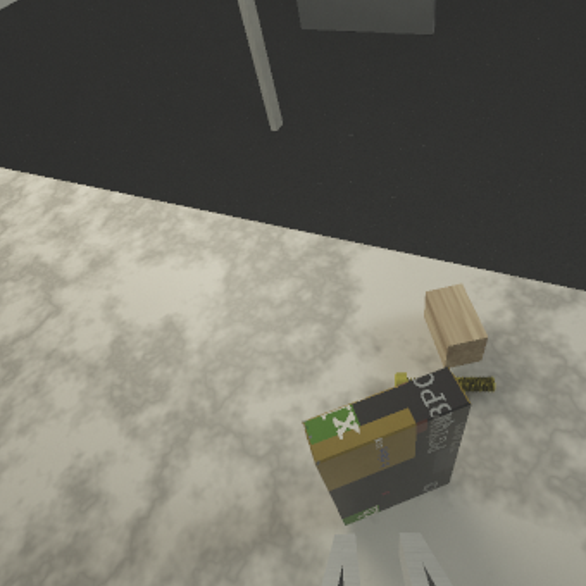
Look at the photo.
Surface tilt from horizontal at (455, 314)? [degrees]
Approximately 0 degrees.
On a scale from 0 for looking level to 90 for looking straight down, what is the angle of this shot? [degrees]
Approximately 50 degrees.
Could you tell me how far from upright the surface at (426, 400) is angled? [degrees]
Approximately 90 degrees.
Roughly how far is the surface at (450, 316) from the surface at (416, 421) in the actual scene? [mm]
Approximately 130 mm.
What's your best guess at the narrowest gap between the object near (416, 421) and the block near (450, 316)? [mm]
Approximately 56 mm.
